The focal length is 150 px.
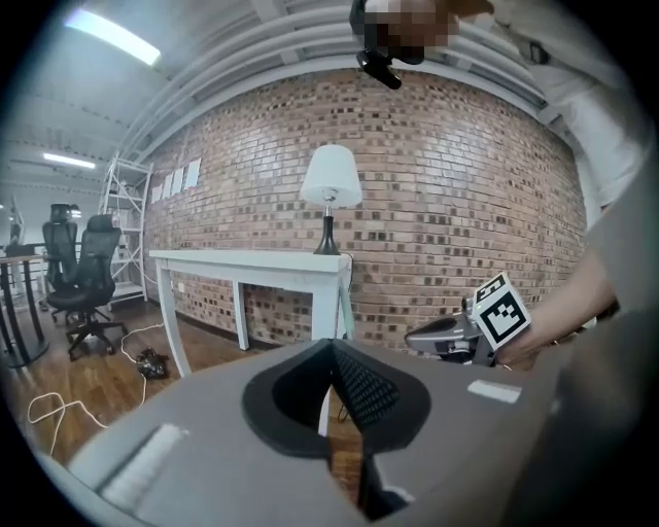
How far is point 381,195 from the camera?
2.736ft

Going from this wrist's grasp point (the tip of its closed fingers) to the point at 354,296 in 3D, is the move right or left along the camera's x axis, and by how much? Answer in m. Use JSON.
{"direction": "right", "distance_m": 0.147}

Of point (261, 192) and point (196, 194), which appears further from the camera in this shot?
point (196, 194)

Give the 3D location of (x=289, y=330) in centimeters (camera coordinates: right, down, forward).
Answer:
(-26.4, 47.2, 98.9)

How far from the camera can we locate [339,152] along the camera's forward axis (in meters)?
0.43

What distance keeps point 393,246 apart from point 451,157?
2.382 feet

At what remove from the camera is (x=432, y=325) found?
0.24m

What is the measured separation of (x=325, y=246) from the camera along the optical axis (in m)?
0.51

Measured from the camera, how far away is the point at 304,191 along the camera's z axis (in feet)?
1.50

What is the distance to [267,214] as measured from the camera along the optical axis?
968mm

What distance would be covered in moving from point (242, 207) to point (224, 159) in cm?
52.9

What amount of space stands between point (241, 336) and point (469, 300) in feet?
4.17

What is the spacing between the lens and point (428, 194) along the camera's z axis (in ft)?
2.56

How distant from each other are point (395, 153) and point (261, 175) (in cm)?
90.5

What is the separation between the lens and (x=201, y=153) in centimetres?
106.6

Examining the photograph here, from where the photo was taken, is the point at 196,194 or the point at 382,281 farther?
the point at 196,194

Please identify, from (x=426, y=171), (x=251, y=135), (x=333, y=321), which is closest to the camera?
(x=333, y=321)

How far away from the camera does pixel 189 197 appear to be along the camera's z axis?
43.64 inches

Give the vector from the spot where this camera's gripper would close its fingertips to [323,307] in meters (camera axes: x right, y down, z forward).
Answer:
(-0.018, 0.040, 0.201)

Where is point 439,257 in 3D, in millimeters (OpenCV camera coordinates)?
(647, -24, 797)

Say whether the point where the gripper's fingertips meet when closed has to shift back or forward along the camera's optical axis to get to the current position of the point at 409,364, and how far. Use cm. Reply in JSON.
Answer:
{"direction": "back", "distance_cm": 4.8}

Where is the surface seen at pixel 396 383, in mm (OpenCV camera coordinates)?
(30, 53, 54)

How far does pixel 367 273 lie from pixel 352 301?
0.19 meters

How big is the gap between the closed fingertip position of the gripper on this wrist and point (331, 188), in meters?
0.40

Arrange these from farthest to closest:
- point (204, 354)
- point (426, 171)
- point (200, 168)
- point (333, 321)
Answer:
1. point (200, 168)
2. point (204, 354)
3. point (426, 171)
4. point (333, 321)

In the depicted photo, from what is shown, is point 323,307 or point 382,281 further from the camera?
point 382,281

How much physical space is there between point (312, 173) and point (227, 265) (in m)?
0.36
